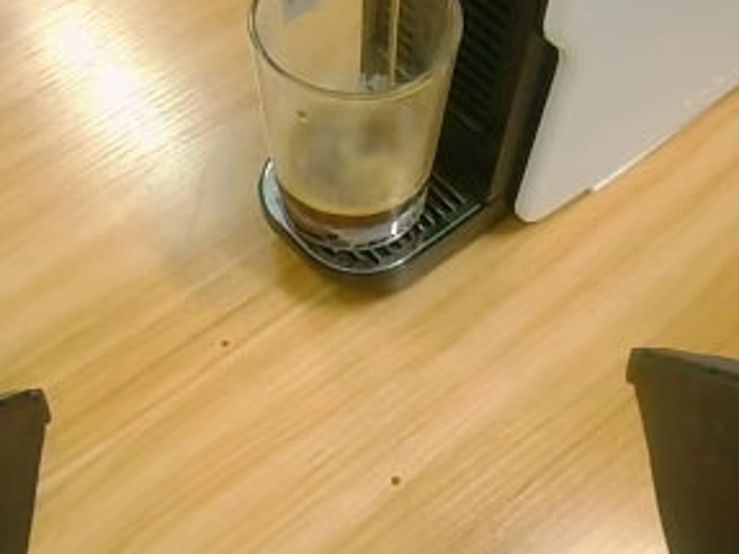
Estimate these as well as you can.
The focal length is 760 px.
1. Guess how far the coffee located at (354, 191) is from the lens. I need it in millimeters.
approximately 308 mm
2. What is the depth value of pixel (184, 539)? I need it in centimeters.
approximately 28.1 cm
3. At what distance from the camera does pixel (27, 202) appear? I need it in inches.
approximately 14.8 in
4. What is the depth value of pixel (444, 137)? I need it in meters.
approximately 0.351 m
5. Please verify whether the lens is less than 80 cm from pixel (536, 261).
yes
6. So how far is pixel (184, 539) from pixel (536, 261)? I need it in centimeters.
approximately 20.2 cm
